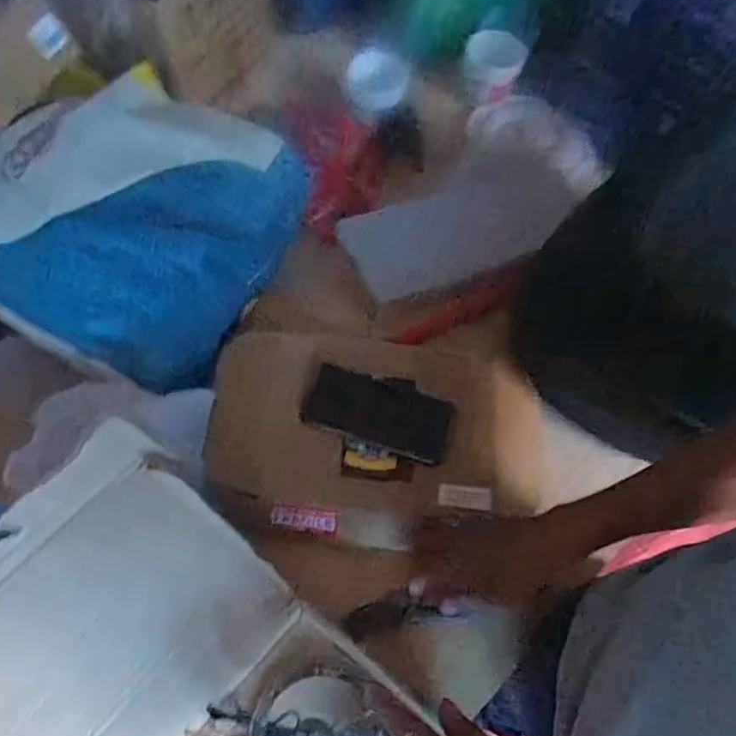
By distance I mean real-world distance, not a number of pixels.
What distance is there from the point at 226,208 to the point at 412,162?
1.698 ft

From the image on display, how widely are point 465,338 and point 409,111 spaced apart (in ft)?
1.450

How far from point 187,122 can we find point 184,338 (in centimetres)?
25.6

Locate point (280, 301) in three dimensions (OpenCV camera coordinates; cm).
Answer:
(-11.4, -8.0, 79.2)

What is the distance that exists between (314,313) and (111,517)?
1.315 ft

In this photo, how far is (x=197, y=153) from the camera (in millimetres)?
763

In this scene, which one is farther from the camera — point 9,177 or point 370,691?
point 9,177

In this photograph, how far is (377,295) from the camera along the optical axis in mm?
824

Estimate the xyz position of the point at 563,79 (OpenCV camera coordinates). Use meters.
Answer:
(0.304, -0.435, 0.993)

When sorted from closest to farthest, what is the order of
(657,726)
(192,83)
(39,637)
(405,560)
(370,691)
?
(657,726), (39,637), (370,691), (405,560), (192,83)

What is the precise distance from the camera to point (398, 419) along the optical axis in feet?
2.150

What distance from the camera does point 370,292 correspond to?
0.824m

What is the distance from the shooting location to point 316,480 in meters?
0.623

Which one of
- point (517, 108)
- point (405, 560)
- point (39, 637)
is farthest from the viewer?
point (517, 108)

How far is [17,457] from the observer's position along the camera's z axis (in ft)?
2.003

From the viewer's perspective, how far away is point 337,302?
0.818m

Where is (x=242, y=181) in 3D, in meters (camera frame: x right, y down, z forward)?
(-0.145, -0.207, 0.719)

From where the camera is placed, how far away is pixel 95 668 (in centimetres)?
49.6

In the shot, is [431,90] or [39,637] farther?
[431,90]

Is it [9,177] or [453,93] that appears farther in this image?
[453,93]

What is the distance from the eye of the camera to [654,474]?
0.509 m

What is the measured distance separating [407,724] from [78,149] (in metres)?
0.726

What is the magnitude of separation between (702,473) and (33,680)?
612 mm
